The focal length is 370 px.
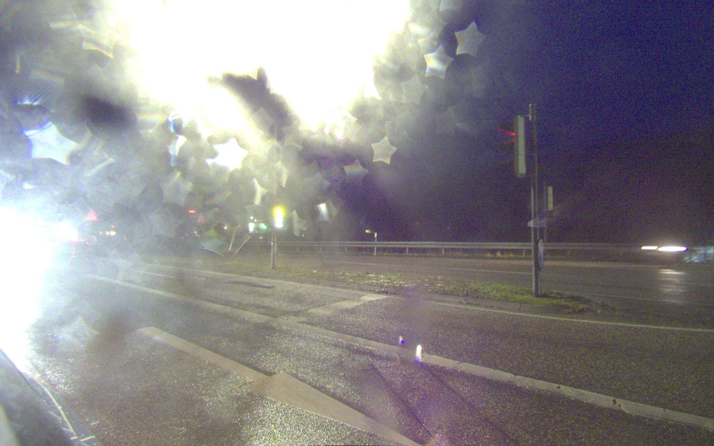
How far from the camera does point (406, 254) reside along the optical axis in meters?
21.1

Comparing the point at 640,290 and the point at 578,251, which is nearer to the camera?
the point at 640,290

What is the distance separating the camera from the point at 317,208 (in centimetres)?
4580

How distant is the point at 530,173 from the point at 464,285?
262 cm

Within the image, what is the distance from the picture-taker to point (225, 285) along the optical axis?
956cm

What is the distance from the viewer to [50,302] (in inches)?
300

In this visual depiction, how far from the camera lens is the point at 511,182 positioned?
739 cm

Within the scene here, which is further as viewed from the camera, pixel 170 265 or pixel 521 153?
pixel 170 265

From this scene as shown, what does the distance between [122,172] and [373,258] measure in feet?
64.8

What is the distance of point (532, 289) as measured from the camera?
24.7ft

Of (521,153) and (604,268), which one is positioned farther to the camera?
(604,268)

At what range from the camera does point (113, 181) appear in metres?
26.2

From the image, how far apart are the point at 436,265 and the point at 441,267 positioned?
935mm

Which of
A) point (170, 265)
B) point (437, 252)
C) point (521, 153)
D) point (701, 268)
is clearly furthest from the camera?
point (437, 252)

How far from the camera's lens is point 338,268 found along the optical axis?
45.3 ft

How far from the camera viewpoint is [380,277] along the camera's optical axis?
9893 mm

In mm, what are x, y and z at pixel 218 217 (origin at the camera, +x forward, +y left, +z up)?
(32843, 11807, 394)

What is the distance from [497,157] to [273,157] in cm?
741

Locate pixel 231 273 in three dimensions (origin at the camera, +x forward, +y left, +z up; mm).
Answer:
(12163, 3916, -1660)

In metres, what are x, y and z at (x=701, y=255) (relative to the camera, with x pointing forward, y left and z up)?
(13.98, -13.21, -1.25)

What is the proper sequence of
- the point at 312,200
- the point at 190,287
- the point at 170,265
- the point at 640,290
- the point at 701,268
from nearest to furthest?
1. the point at 640,290
2. the point at 190,287
3. the point at 701,268
4. the point at 170,265
5. the point at 312,200

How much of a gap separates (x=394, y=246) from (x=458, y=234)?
6.84 meters

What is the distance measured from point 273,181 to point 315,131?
10.5m
